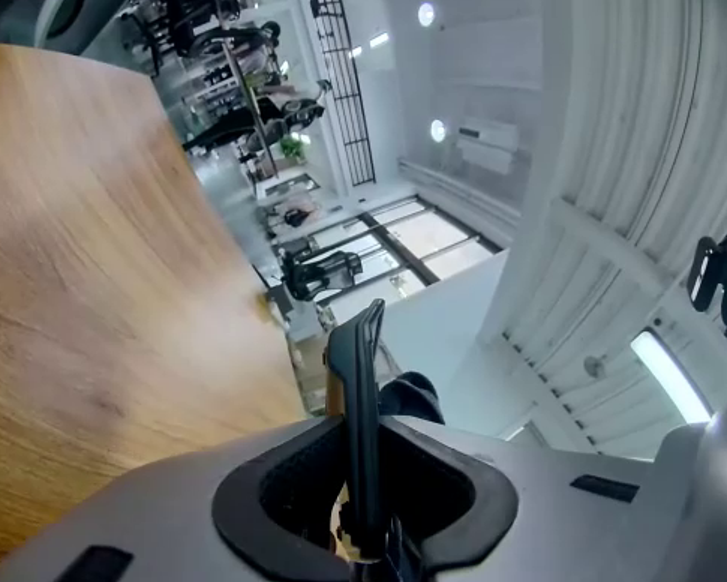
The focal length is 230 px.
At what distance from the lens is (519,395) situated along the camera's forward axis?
229.0 cm

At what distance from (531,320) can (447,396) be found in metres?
1.30

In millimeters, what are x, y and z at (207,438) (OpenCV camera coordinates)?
(-203, 191, 227)

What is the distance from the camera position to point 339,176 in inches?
237.44

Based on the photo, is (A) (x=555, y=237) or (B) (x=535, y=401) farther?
(B) (x=535, y=401)

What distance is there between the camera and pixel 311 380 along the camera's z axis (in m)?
2.52

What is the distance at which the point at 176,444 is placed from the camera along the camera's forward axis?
0.17 m

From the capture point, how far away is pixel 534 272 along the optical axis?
1896 mm

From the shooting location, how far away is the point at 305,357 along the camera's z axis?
2710 mm

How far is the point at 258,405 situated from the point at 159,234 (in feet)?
1.25

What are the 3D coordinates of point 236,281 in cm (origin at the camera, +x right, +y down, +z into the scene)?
(-38.1, -3.2, 62.8)

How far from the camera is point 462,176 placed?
5146 millimetres

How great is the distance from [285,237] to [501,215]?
4729 millimetres

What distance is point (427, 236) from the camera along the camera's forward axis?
16.201 ft

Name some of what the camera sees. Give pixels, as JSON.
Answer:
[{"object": "calculator", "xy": [357, 417]}]

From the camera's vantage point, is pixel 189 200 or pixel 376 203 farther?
pixel 376 203

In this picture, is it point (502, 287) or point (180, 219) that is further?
point (502, 287)

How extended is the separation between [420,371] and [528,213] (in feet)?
6.84
